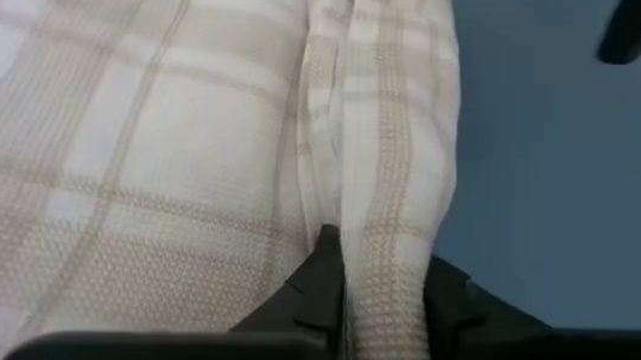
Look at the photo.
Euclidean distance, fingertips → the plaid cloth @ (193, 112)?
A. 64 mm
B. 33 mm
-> A. 64 mm
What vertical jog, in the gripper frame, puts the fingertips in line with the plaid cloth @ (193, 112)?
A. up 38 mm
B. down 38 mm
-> A. up 38 mm
